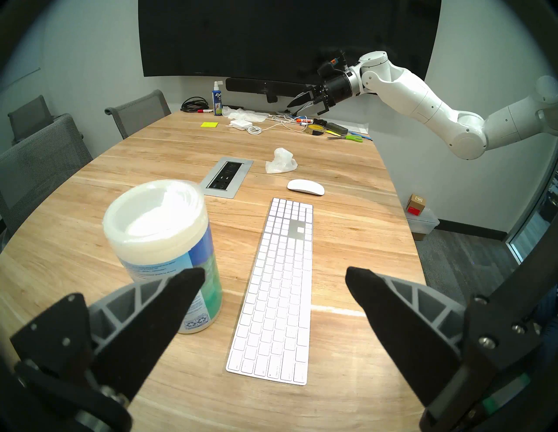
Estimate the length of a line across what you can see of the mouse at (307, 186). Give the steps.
Real size ≈ 11.0 cm
Endpoints: (288, 182), (324, 190)
Apparent size = √((324 - 288)² + (190 - 182)²) = 37 px
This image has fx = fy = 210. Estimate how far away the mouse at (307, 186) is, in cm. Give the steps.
Depth = focal length × real size / apparent size = 210 × 11.0 / 37 = 62.4 cm
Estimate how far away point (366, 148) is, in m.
0.96
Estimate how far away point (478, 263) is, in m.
1.48
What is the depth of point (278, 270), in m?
0.41
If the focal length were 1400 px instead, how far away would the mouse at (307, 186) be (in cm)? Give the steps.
Depth = focal length × real size / apparent size = 1400 × 11.0 / 37 = 416.2 cm
